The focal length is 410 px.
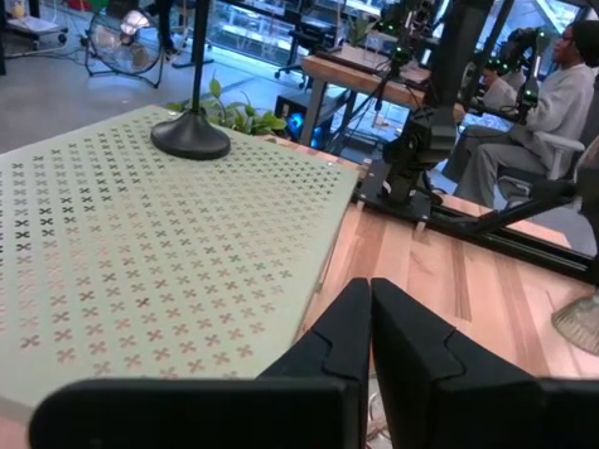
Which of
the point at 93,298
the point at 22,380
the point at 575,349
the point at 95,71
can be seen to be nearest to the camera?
the point at 22,380

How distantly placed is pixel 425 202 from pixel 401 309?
0.655 metres

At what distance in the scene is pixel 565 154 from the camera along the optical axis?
204.2 centimetres

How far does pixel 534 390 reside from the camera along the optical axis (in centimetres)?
3.4

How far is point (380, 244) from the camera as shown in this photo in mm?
613

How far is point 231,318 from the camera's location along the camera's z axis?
0.686ft

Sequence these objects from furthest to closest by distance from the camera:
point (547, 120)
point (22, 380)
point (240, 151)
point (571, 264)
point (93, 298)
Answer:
point (547, 120) → point (571, 264) → point (240, 151) → point (93, 298) → point (22, 380)

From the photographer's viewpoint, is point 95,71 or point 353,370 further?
point 95,71

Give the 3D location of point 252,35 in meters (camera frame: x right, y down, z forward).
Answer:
(-0.490, -2.009, 4.415)

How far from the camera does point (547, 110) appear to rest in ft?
6.552

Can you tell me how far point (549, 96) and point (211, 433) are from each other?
8.046 ft

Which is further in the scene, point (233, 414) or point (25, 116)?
point (25, 116)

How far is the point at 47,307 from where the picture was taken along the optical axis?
191 millimetres

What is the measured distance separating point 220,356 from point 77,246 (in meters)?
0.106

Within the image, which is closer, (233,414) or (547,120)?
(233,414)

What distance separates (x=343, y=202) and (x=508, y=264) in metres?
0.436

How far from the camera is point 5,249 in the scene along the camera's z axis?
21.8 centimetres

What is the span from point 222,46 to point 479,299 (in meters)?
4.700

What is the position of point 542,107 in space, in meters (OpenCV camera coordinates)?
(1.262, -0.606, 2.011)

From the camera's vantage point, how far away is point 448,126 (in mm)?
607

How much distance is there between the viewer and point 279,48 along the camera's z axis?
4351 mm

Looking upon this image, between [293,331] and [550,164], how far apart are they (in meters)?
2.348

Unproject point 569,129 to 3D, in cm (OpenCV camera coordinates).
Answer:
(140.7, -49.8, 200.7)
